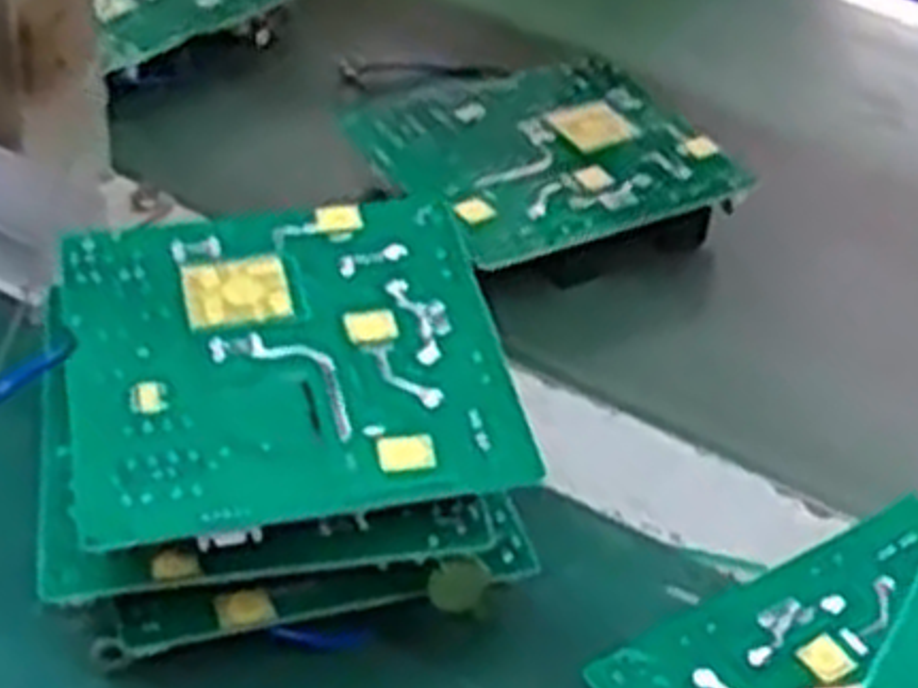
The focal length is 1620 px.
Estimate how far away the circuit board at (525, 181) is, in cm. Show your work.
Edge pixels: (346, 113), (749, 184)
True size ≈ 16.6 cm
Apparent size = √((749 − 346)² + (184 − 113)²) = 409 px
Depth = focal length × true size / apparent size = 1620 × 16.6 / 409 = 65.8 cm
